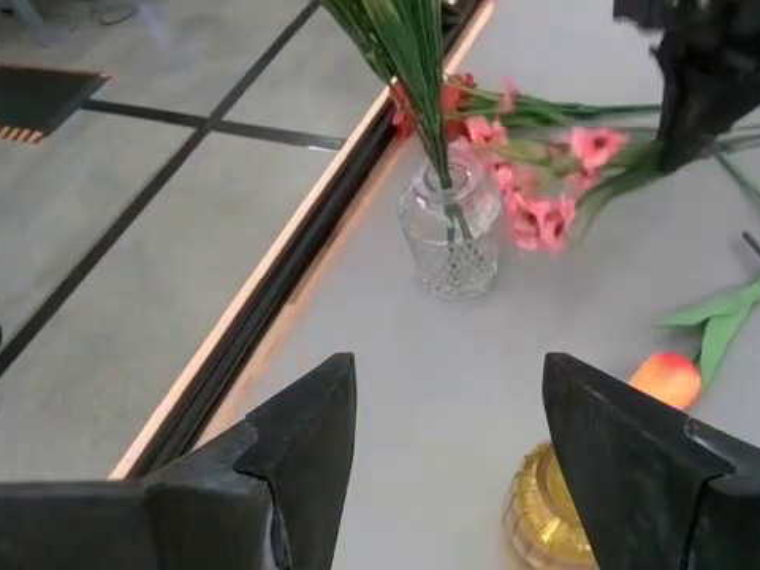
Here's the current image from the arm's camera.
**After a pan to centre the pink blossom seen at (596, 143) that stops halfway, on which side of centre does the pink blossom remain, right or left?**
right

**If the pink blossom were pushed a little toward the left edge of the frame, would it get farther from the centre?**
no

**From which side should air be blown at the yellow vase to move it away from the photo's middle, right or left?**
left

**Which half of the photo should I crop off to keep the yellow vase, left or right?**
left

